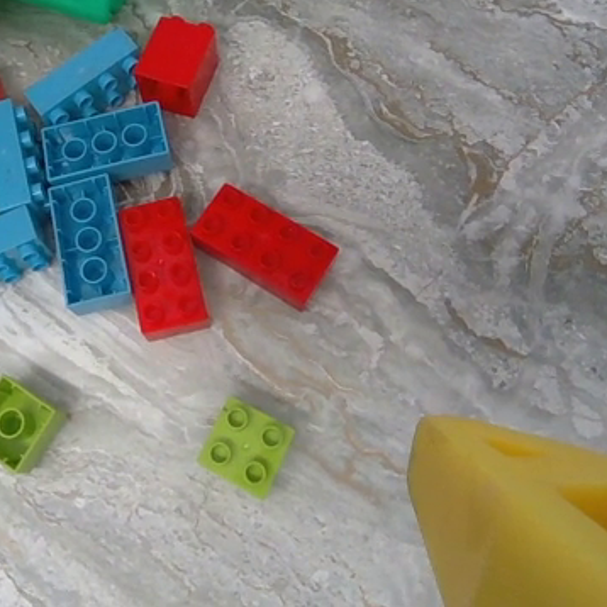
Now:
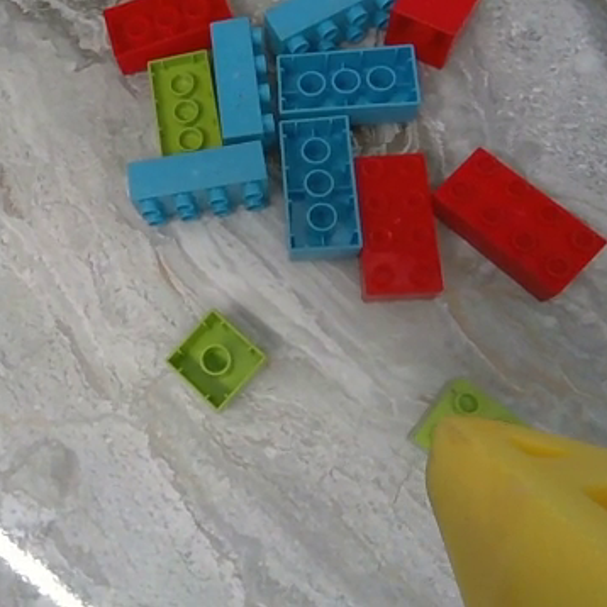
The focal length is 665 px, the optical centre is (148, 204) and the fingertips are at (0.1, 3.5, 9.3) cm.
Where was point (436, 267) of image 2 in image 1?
[200, 297]
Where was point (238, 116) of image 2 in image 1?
[7, 189]
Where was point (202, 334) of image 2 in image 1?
out of view
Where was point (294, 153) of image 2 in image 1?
[64, 215]
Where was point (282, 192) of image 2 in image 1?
[57, 253]
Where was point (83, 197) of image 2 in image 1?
out of view
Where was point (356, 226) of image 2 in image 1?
[124, 273]
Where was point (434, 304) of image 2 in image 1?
[211, 331]
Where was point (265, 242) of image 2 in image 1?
[55, 301]
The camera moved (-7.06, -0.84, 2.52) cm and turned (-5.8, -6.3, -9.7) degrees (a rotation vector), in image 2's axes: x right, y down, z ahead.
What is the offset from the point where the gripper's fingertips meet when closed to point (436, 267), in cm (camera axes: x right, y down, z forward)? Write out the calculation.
In image 1: (200, 297)
Lens distortion: small
With the camera's turn undone = (200, 297) rotated by (5.8, 6.3, 9.7) degrees = (262, 244)
Parallax in x = 262 − 436 = -174 px
Pixels from centre = 262 − 148 = 114 px
Depth = (focal length × move right − pixels from centre × move ahead) ÷ parallax = (665 × (-7.06) − 114 × 2.52) ÷ (-174) = (-4694.9 − 287.28) ÷ (-174) = -4982.18 ÷ (-174) = 28.6 cm
Right of the camera = (x − centre x) × depth ÷ focal length = (436 − 148) × 28.6 ÷ 665 = 12.4 cm
Down from the camera = (y − centre y) × depth ÷ focal length = (267 − 204) × 28.6 ÷ 665 = 2.7 cm
Offset = (right, down, depth) − fingertips = (12.4, 2.7, 28.6) − (0.1, 3.5, 9.3) = (12.3, -0.8, 19.3) cm
Is that point where the fingertips would close? no
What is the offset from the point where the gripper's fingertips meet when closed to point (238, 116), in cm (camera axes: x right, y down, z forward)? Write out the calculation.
In image 1: (7, 189)
Lens distortion: small
With the camera's turn undone = (7, 189) rotated by (5.8, 6.3, 9.7) degrees = (91, 105)
Parallax in x = 91 − 238 = -147 px
Pixels from centre = 91 − 148 = -57 px
Depth = (focal length × move right − pixels from centre × move ahead) ÷ parallax = (665 × (-7.06) − (-57) × 2.52) ÷ (-147) = (-4694.9 − (-143.64)) ÷ (-147) = -4551.26 ÷ (-147) = 31.0 cm
Right of the camera = (x − centre x) × depth ÷ focal length = (238 − 148) × 31.0 ÷ 665 = 4.2 cm
Down from the camera = (y − centre y) × depth ÷ focal length = (116 − 204) × 31.0 ÷ 665 = -4.1 cm
Offset = (right, down, depth) − fingertips = (4.2, -4.1, 31.0) − (0.1, 3.5, 9.3) = (4.1, -7.6, 21.7) cm
Is that point where the fingertips would close? no
